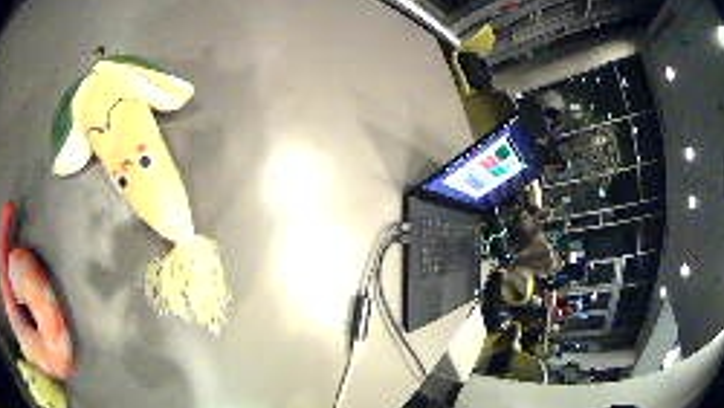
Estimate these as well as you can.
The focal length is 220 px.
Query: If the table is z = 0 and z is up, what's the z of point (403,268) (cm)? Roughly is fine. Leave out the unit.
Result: 0
